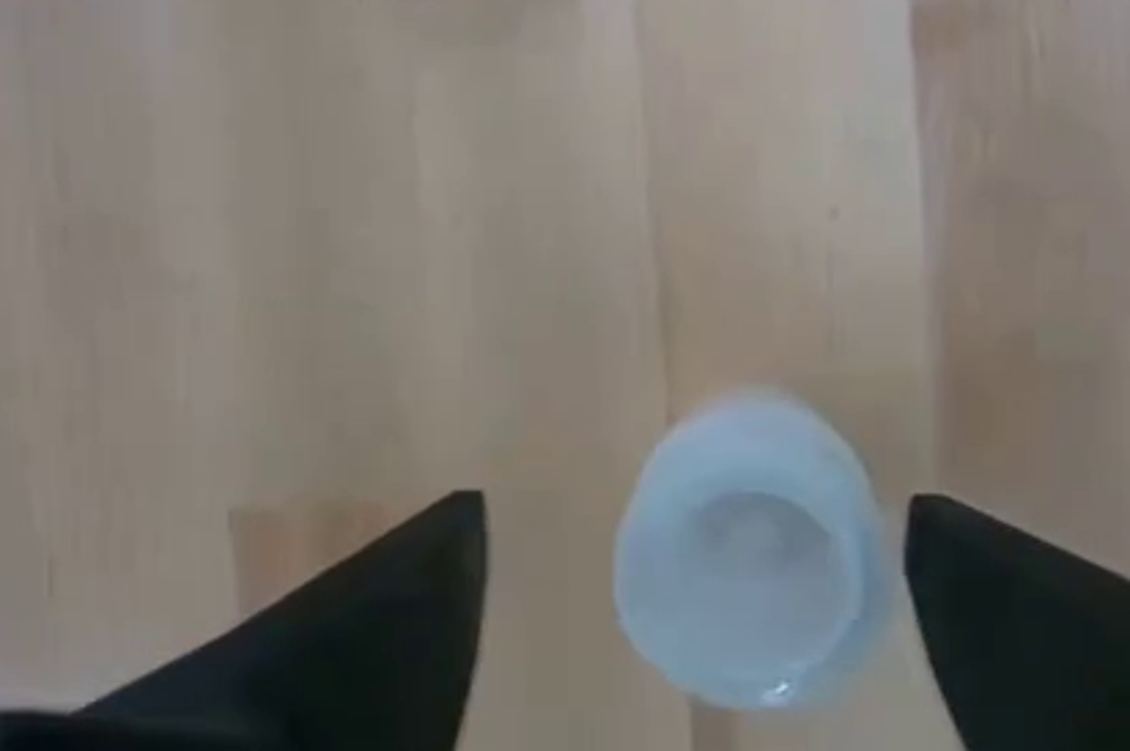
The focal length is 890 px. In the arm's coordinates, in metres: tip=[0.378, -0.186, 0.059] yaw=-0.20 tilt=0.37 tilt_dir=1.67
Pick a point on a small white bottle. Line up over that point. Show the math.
Small white bottle: at (747, 555)
Going straight down, the gripper lands at: (701, 530)
Offset right in the image ≈ 0.005 m
Offset up in the image ≈ 0.001 m
Image right, in the arm's axes = (cos(yaw), sin(yaw)) = (cos(-0.20), sin(-0.20)) = (0.980, -0.199)
Image up, in the arm's axes = (-sin(yaw), cos(yaw)) = (0.199, 0.980)
Move = offset right × image right + offset up × image up = 0.005 × (0.980, -0.199) + 0.001 × (0.199, 0.980) = (0.005, 0.000) m
Goal = tip + move = (0.378, -0.186) + (0.005, 0.000) = (0.383, -0.186) m
Distance to move = √(0.005² + 0.000²) = 0.005 m
Lined up before moving (within 0.02 m)? 0.005 < 0.02, so yes
